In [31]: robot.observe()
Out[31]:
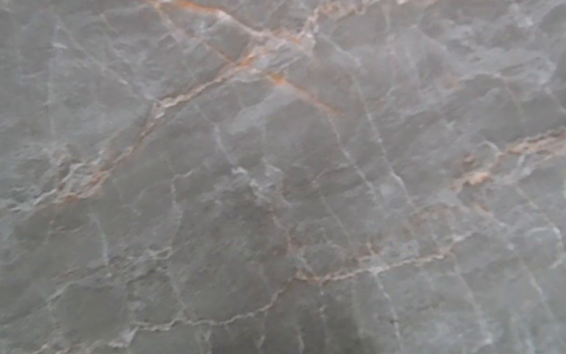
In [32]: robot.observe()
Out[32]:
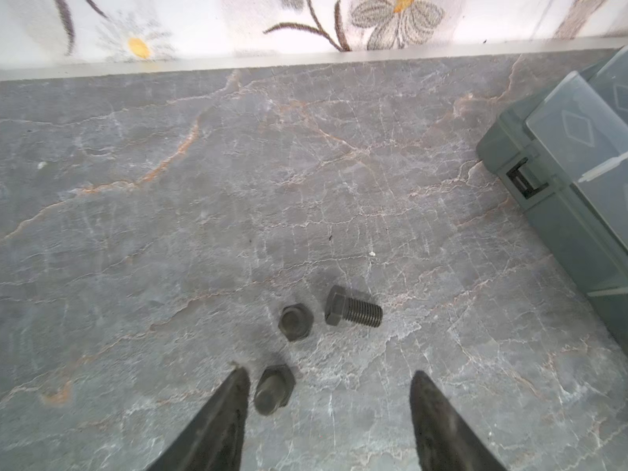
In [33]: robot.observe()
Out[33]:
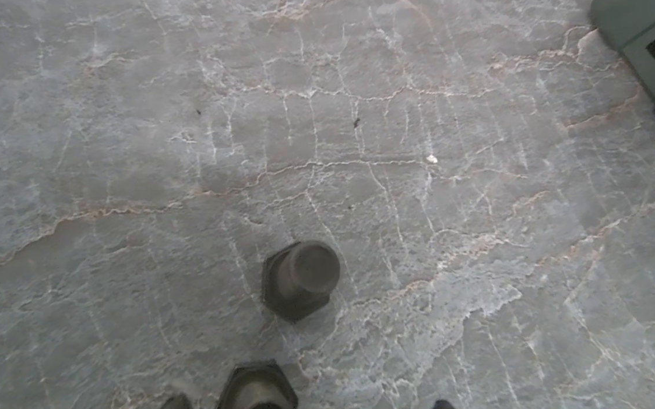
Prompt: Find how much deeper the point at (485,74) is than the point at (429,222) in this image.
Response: 3.0 centimetres

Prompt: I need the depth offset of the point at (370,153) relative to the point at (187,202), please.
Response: 2.4 centimetres

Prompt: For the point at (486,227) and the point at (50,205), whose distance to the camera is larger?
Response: the point at (486,227)

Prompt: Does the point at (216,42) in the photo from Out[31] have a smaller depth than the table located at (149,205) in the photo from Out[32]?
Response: yes

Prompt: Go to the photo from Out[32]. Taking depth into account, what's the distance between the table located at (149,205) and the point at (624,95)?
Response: 42.8 centimetres

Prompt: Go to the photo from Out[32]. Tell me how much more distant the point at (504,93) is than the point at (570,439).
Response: 8.5 centimetres

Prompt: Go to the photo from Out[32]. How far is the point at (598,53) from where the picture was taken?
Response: 27.9 centimetres

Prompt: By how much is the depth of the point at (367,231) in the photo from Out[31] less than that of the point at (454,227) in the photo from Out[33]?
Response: 6.7 centimetres

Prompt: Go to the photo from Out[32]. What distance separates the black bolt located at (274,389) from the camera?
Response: 15.9 centimetres

